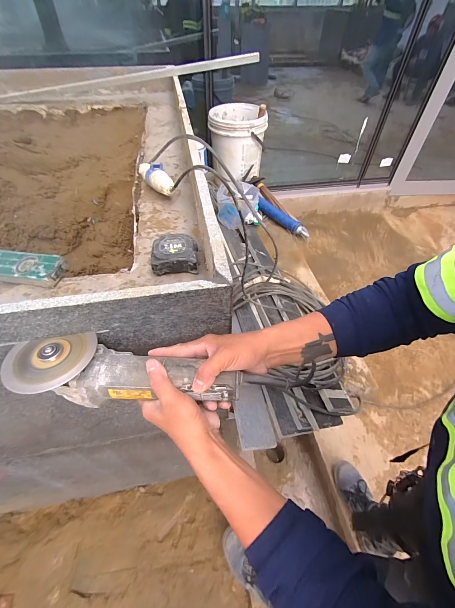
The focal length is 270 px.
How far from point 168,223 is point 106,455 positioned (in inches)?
26.05

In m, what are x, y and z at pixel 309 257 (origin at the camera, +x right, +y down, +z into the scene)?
(0.656, -0.376, 2.198)

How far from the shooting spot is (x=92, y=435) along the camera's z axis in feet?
2.181

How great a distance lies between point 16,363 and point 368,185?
2791mm

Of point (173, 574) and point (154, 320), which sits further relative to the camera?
point (173, 574)

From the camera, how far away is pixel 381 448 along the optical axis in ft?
4.054

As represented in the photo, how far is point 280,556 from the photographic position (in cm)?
25.3

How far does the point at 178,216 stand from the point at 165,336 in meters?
0.350

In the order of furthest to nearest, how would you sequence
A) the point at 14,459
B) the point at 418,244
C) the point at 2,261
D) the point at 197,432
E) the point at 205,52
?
1. the point at 418,244
2. the point at 205,52
3. the point at 14,459
4. the point at 2,261
5. the point at 197,432

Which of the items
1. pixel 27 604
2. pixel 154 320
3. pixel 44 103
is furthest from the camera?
pixel 44 103

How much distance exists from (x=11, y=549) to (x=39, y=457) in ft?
2.218

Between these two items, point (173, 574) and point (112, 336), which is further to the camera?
point (173, 574)

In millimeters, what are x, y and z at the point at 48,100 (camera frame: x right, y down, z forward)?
(-866, -979, 1311)

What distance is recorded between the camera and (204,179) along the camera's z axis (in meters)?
0.543

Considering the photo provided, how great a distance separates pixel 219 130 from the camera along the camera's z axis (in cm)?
135.5

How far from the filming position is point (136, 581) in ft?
3.119

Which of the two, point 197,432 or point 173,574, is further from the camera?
point 173,574

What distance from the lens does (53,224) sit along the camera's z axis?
2.592 ft

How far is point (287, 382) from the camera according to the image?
1.158ft

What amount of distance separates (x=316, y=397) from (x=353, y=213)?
234.0 cm

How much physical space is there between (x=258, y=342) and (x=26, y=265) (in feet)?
1.479

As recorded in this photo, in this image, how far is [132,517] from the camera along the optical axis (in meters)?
1.062

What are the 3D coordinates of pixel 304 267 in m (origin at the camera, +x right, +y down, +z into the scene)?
(0.324, -0.152, 1.156)
